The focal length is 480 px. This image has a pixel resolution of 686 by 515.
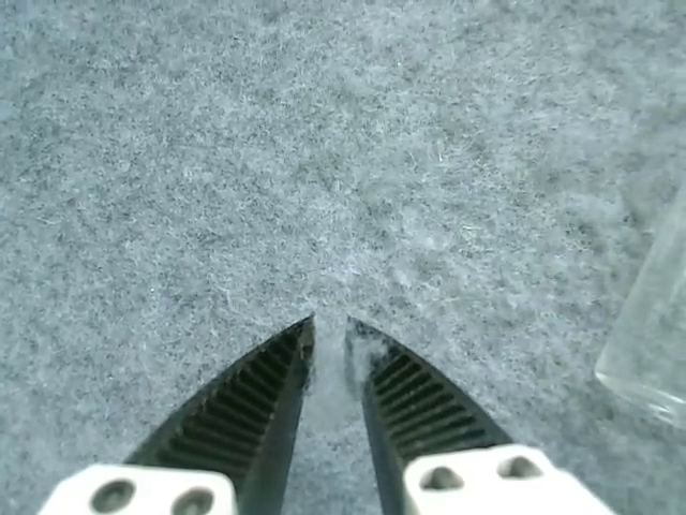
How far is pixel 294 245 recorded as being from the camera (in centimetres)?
17.0

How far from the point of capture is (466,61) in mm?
174

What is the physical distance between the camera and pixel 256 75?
0.609ft

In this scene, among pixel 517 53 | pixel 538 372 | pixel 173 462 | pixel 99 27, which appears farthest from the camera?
pixel 99 27

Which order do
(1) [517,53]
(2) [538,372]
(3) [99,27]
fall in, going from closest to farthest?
(2) [538,372], (1) [517,53], (3) [99,27]

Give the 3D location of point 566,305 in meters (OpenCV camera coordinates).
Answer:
(0.070, 0.015, 0.153)

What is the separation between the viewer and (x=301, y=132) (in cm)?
17.8

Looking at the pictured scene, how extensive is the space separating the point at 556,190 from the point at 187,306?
0.13 meters

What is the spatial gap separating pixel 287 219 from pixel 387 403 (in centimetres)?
8.9

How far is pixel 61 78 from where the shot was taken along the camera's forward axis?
0.20 meters

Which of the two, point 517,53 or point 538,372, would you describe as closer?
point 538,372

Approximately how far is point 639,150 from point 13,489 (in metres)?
0.24

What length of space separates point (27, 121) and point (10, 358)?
0.09 m

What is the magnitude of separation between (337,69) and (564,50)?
0.264ft

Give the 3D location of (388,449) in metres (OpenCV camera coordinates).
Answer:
(0.008, 0.035, 0.089)

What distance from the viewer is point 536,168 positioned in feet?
0.54

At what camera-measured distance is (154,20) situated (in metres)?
0.20

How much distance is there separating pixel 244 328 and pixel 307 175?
0.06 m

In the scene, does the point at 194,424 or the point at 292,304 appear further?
the point at 292,304

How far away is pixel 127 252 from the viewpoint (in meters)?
0.18

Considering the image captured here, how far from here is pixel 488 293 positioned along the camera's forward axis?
15.7 centimetres

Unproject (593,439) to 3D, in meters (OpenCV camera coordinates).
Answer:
(0.075, 0.054, 0.145)

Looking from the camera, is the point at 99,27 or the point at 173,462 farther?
the point at 99,27
